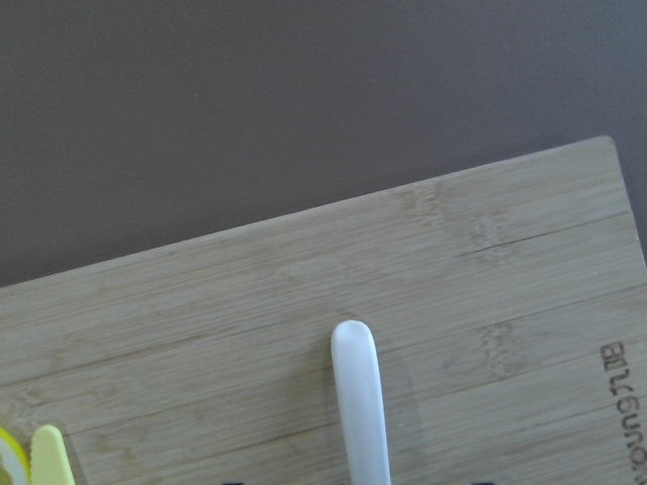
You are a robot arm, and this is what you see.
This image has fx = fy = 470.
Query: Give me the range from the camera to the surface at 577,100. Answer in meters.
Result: 0.210 m.
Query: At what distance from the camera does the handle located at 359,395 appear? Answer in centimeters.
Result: 17.5 cm.
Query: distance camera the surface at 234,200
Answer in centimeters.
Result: 20.3 cm.
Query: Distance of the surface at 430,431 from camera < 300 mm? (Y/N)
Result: Y.
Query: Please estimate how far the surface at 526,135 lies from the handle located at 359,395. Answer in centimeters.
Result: 13.4 cm.
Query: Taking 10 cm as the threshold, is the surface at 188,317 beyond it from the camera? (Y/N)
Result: Y.
